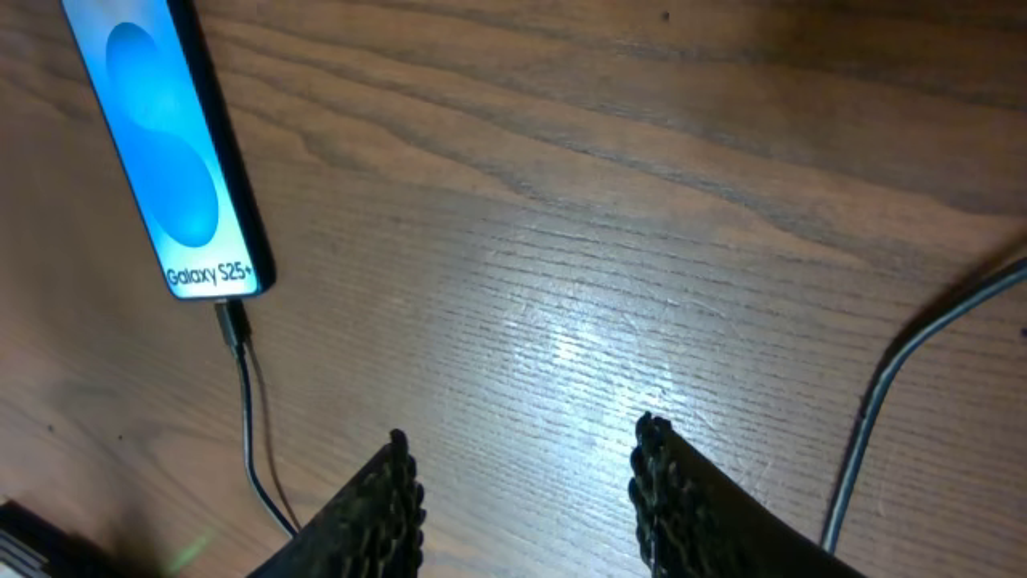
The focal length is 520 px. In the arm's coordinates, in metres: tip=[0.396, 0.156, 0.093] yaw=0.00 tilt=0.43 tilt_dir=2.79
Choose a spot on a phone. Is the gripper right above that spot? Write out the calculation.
Phone: pixel (137, 34)
Where the gripper would land: (624, 308)
Offset right in the picture: about -0.218 m
Offset up in the picture: about 0.103 m
Picture right, in the arm's axes = (cos(yaw), sin(yaw)) = (cos(0.00), sin(0.00)) = (1.000, 0.000)
Picture up, in the arm's axes = (-sin(yaw), cos(yaw)) = (0.000, 1.000)
Move = offset right * picture right + offset up * picture up = -0.218 * (1.000, 0.000) + 0.103 * (0.000, 1.000) = (-0.218, 0.103) m
Goal = tip + move = (0.396, 0.156) + (-0.218, 0.103) = (0.178, 0.259) m
Length of the move = sqrt((-0.218)^2 + 0.103^2) = 0.241 m
Lined up (within 0.02 m)? 0.241 >= 0.02, so no
